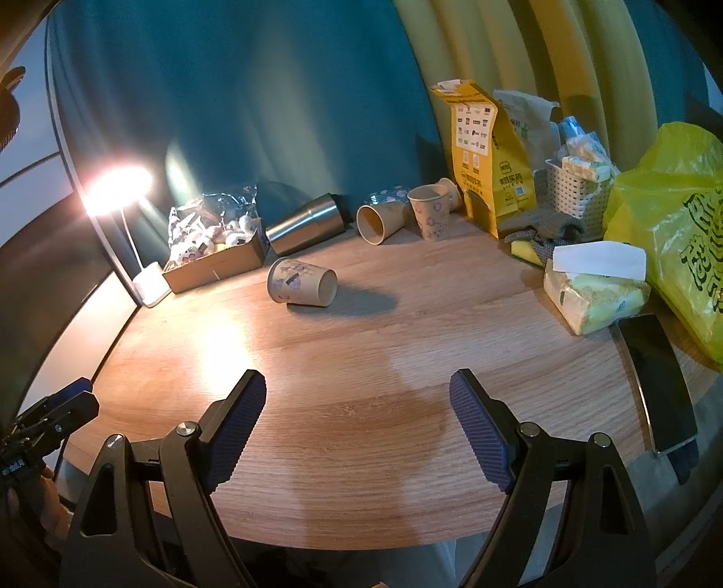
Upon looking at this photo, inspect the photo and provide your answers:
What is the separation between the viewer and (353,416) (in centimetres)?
25.2

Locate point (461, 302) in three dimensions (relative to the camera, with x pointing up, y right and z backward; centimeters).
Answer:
(-0.7, 12.7, -33.1)

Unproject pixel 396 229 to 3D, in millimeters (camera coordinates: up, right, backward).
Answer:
(124, 69, -501)

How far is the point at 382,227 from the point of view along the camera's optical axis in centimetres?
51.4

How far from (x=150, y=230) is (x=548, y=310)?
0.823m

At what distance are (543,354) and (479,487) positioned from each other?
15.0 cm

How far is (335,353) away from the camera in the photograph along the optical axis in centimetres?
32.3

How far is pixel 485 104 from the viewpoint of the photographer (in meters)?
0.304

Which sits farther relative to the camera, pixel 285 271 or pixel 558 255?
pixel 285 271

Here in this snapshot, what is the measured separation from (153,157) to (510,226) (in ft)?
2.406

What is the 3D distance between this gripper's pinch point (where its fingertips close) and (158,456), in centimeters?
9.5

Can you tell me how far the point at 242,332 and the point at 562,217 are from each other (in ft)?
1.588

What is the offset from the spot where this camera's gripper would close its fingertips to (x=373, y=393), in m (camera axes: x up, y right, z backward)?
(-0.060, 0.013, -0.138)

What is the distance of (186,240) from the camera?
0.524 meters

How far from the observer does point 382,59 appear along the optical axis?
40.6 cm

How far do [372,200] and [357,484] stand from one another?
0.504 m

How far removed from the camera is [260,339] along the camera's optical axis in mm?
377

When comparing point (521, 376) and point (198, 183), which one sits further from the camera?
point (198, 183)

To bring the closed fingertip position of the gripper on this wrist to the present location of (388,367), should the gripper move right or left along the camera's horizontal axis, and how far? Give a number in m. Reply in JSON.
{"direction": "right", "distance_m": 0.031}

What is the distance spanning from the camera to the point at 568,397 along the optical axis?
193 millimetres

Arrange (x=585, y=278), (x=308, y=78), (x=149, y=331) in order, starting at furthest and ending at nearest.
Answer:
(x=149, y=331) → (x=308, y=78) → (x=585, y=278)

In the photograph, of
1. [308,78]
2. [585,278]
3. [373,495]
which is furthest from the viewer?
[308,78]

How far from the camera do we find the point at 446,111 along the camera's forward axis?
1.493ft

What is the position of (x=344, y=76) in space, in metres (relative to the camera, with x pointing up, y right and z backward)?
(0.436, -0.030, -0.425)

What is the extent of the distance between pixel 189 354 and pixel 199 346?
2.3 cm

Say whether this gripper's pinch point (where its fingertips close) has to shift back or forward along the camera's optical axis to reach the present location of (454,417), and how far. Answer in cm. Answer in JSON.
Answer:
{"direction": "forward", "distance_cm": 9.4}

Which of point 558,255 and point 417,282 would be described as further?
point 417,282
